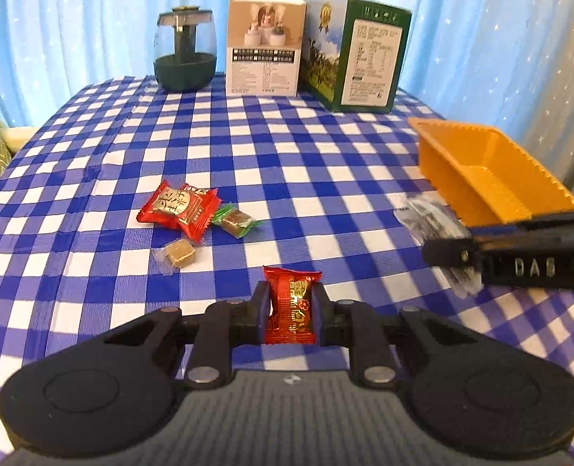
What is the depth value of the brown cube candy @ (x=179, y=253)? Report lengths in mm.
The depth is 234mm.
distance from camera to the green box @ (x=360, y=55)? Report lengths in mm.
Its depth is about 414mm.
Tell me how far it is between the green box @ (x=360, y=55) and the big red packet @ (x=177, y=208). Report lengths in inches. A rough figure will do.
Around 15in, point to point.
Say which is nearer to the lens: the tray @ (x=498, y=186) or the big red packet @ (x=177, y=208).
It's the big red packet.
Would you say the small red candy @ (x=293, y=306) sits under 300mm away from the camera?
yes
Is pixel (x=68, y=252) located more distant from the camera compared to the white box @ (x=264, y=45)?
no
